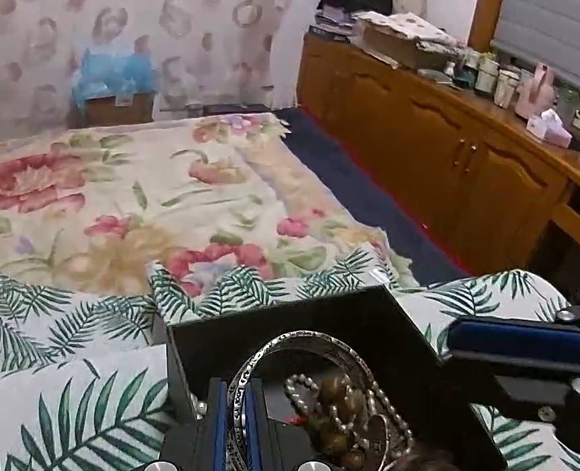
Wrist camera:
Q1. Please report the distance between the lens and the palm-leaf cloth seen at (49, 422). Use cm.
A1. 17.6 centimeters

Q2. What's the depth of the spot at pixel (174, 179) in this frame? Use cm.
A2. 97.3 centimeters

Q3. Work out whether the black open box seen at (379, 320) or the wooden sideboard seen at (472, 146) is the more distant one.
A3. The wooden sideboard

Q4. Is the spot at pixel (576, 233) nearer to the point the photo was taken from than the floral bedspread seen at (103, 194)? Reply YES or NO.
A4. NO

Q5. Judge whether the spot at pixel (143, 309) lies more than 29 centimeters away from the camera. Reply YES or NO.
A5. YES

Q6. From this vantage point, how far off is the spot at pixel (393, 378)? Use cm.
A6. 22.9 centimeters

